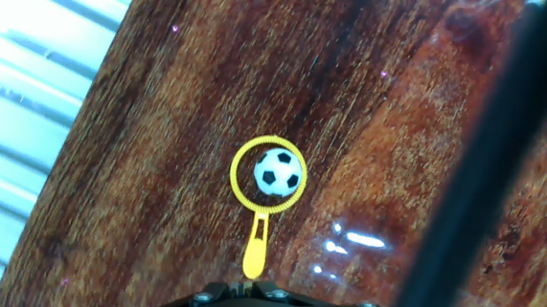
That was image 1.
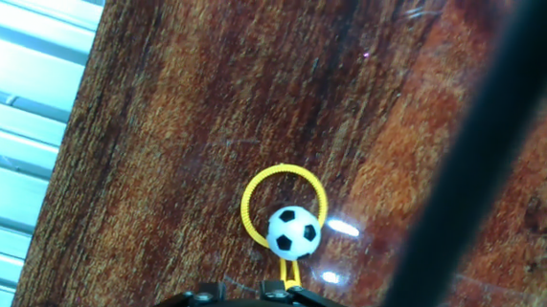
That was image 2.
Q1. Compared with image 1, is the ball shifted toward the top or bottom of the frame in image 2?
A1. bottom

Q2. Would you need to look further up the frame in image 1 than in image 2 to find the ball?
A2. yes

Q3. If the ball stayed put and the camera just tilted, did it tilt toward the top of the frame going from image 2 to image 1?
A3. no

